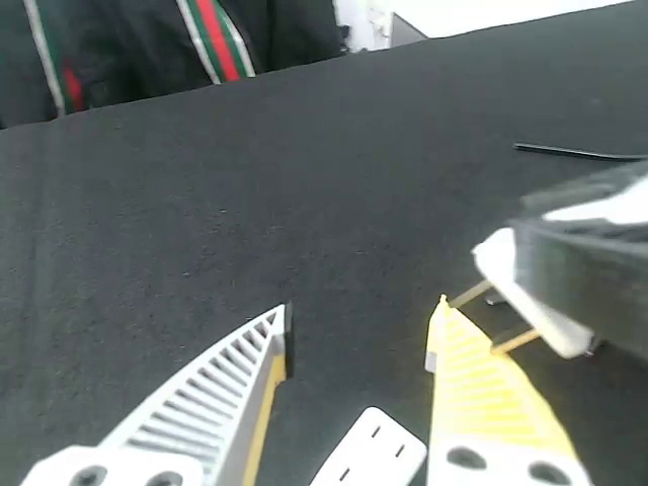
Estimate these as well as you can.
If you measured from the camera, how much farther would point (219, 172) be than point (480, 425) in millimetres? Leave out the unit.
379
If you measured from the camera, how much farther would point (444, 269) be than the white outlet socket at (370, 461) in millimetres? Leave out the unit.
87
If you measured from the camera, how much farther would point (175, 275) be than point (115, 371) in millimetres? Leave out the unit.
60
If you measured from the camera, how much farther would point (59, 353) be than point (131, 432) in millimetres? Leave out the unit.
236
